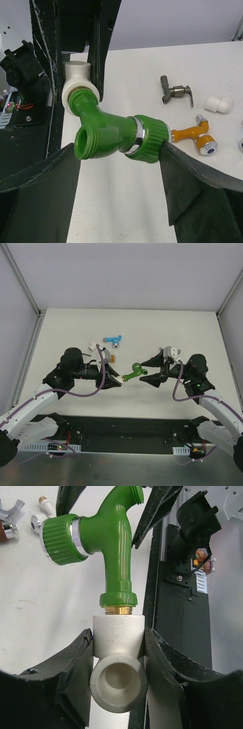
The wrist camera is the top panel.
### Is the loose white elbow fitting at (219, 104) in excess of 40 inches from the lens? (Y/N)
N

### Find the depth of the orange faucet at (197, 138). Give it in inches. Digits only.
16.4

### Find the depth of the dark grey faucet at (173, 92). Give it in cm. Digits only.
52.4

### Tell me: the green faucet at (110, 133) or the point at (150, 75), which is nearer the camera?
green faucet at (110, 133)

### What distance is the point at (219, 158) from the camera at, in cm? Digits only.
41.0

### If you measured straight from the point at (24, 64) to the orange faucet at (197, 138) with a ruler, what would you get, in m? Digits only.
0.405

